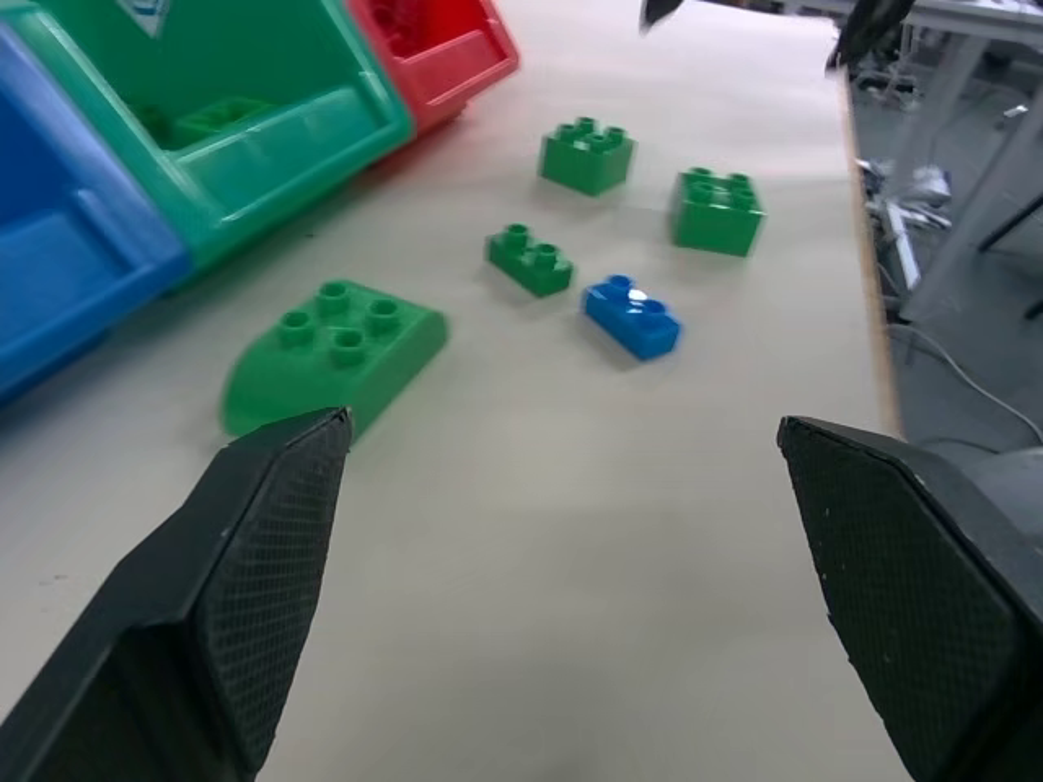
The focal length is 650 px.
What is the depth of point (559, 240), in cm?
25.2
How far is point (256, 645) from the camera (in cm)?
6.6
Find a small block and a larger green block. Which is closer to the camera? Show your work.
Small block: at (639, 321), depth ≈ 19.7 cm
Larger green block: at (352, 346), depth ≈ 16.1 cm
Comparison: 16.1 < 19.7
Closer to the camera: larger green block
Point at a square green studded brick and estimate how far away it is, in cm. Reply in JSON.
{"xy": [714, 210], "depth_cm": 24.8}
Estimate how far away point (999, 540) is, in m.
0.063
